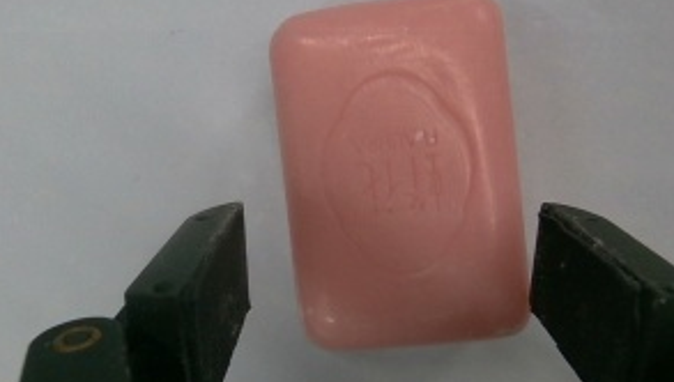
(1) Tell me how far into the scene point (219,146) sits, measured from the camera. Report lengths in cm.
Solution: 14.2 cm.
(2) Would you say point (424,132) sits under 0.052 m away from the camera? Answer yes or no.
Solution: No.
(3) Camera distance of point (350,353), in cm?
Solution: 13.4 cm.
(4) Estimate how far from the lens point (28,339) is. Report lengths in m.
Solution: 0.151 m.
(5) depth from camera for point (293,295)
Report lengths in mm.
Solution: 137 mm.
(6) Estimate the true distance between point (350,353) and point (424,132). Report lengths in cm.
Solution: 6.4 cm.
